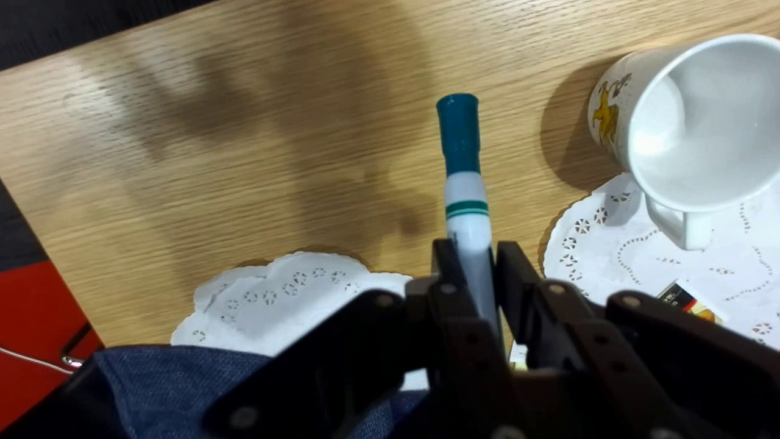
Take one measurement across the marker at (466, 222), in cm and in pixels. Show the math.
Physical size ~ 1.7 cm
Opposite edges: (447, 224), (489, 220)
Apparent size = sqrt((489 - 447)**2 + (224 - 220)**2) = 42 px
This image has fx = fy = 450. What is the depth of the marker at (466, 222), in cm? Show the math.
Distance from the camera = focal length * physical size / apparent size = 450 * 1.7 / 42 = 18.2 cm
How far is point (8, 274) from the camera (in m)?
1.244
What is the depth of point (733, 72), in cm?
25.2
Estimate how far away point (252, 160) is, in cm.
33.9
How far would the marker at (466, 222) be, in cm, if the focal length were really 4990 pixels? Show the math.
Distance from the camera = focal length * physical size / apparent size = 4990 * 1.7 / 42 = 202.0 cm
